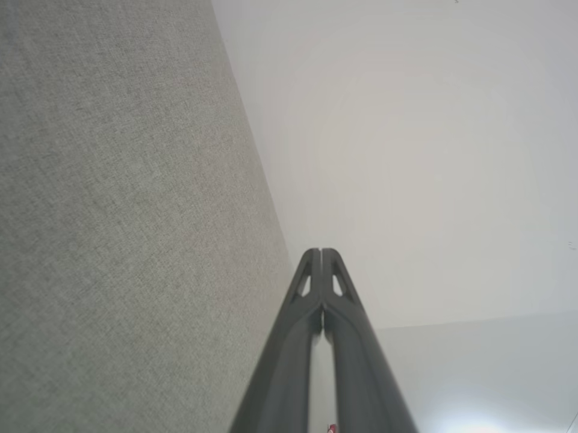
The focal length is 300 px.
depth reading for the spot at pixel (185, 115): 26.4 centimetres
nearest to cam (the spot at pixel (549, 180)|the spot at pixel (128, 202)): the spot at pixel (128, 202)
sensor-to-spot at pixel (88, 221) distance: 17.0 centimetres
the spot at pixel (537, 39) distance to camera: 35.6 centimetres
estimated 3D distance, the spot at pixel (88, 221) to the spot at pixel (261, 225): 22.6 centimetres
the spot at pixel (224, 126) distance from lens: 33.5 centimetres
